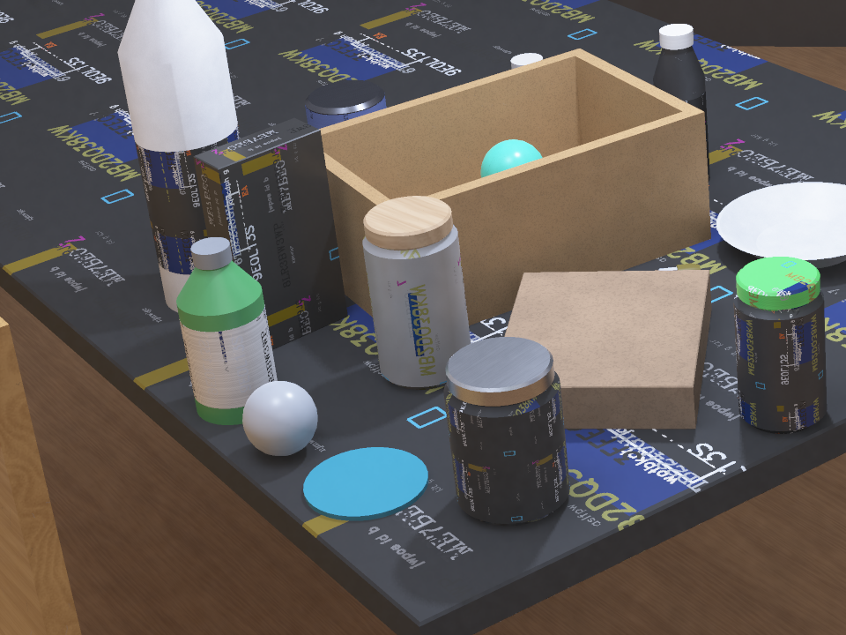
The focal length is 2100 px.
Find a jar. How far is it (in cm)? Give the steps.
Pixel: (506, 430)
Opposite edges: (496, 338), (517, 525)
Apparent size = sqrt((517 - 496)^2 + (525 - 338)^2) = 188 px
True size: about 13.1 cm
Distance = focal length * true size / apparent size = 2100 * 13.1 / 188 = 146.3 cm
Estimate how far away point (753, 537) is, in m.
2.62
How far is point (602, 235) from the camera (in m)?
1.77
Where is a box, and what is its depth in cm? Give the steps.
Pixel: (278, 223)
Opposite edges: (255, 133), (292, 340)
Apparent size = sqrt((292 - 255)^2 + (340 - 133)^2) = 210 px
True size: about 17.8 cm
Distance = focal length * true size / apparent size = 2100 * 17.8 / 210 = 178.0 cm
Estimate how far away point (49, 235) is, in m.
2.00
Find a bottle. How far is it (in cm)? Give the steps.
Pixel: (224, 333)
Opposite edges: (208, 238), (242, 423)
Apparent size = sqrt((242 - 208)^2 + (423 - 238)^2) = 188 px
True size: about 14.8 cm
Distance = focal length * true size / apparent size = 2100 * 14.8 / 188 = 165.3 cm
